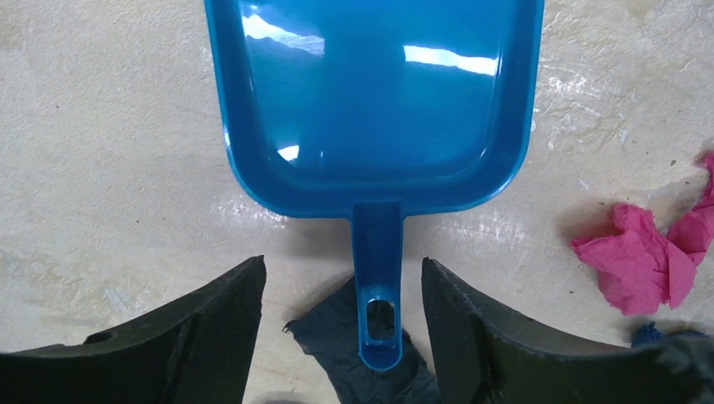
Taking error as where the robot ended minus where it should be, in image x increasing rightward: if it should be at the blue dustpan at (x=375, y=90) but ended at the pink scrap at (x=643, y=261), is the error positive or negative? Answer in JSON. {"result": "positive"}
After a quarter turn counterclockwise, is the pink scrap at (x=643, y=261) below or above the blue dustpan at (x=375, y=90)? Answer in JSON. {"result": "above"}
